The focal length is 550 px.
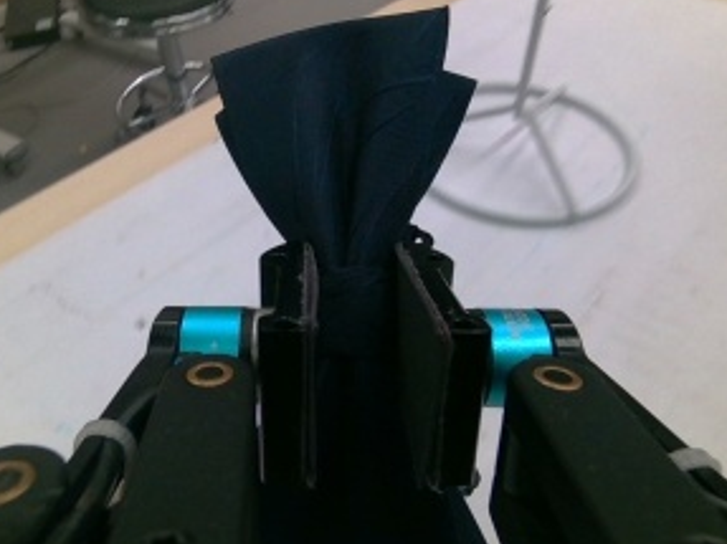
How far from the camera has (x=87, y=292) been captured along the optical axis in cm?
27.5

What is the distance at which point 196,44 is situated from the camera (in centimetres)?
175.9

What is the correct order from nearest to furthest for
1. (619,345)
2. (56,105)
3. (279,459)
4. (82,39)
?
(279,459), (619,345), (56,105), (82,39)

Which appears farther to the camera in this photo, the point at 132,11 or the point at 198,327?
the point at 132,11

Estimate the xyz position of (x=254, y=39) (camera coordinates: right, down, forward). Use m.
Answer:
(-0.362, -0.772, 1.775)

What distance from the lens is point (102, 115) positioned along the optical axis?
1.469 m

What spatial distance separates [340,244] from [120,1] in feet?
3.764

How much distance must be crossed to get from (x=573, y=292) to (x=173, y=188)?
23.2cm

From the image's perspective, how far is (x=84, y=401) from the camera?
0.236 meters

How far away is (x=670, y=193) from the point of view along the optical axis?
0.329m

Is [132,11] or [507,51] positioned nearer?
[507,51]

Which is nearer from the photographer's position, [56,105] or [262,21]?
[56,105]

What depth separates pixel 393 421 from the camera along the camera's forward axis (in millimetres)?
92

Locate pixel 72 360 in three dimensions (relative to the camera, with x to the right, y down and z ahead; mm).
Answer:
(-139, 43, 249)

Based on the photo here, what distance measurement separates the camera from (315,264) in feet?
0.304

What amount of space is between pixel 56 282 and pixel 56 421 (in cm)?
8.5

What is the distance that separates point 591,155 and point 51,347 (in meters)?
0.325

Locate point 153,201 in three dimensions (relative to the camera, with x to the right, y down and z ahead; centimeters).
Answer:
(-12.8, -4.3, 32.1)

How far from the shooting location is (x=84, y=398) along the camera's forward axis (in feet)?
0.777

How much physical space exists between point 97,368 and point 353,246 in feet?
0.661

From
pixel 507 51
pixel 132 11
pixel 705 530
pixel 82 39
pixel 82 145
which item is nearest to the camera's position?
pixel 705 530

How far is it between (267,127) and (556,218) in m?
0.247

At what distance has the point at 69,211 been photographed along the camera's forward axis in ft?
1.088
